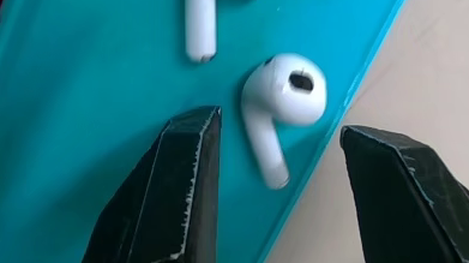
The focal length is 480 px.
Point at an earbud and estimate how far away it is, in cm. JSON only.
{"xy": [284, 90], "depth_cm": 9.5}
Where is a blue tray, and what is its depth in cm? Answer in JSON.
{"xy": [84, 72], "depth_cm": 8.7}
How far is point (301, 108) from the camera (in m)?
0.098
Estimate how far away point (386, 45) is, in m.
0.117
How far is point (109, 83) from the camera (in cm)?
9.1
